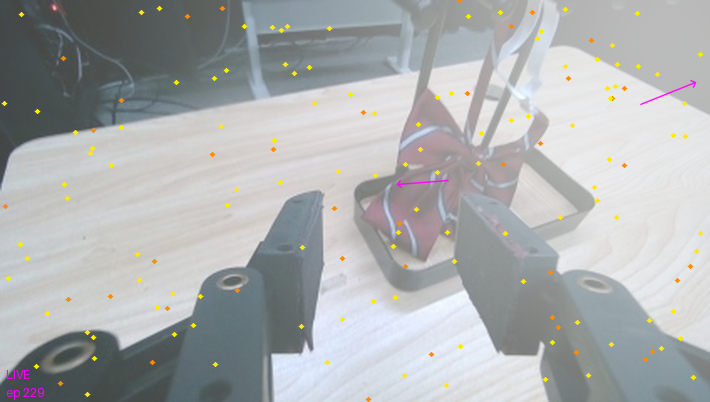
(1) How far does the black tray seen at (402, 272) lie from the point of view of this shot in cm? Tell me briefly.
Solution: The black tray seen at (402, 272) sits 25.8 centimetres from the camera.
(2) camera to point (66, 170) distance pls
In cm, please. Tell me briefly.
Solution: The depth of point (66, 170) is 34.2 centimetres.
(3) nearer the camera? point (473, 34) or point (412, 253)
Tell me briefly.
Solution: Between point (473, 34) and point (412, 253), the one that comes first in depth is point (412, 253).
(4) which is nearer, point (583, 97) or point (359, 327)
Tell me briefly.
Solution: Between point (583, 97) and point (359, 327), the one closer to the camera is point (359, 327).
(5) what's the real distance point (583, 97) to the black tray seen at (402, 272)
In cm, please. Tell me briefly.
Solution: The Euclidean distance from point (583, 97) to the black tray seen at (402, 272) measures 42.0 centimetres.
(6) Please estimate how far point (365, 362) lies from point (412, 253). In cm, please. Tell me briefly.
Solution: Taking depth into account, point (365, 362) and point (412, 253) are 8.6 centimetres apart.
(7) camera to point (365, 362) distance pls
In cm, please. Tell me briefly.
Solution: In this image, the depth of point (365, 362) is roughly 23.8 centimetres.
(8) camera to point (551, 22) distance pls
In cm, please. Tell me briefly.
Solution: In this image, the depth of point (551, 22) is roughly 23.3 centimetres.
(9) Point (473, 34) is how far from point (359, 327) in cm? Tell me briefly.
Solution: The distance separating point (359, 327) and point (473, 34) is roughly 248.0 centimetres.
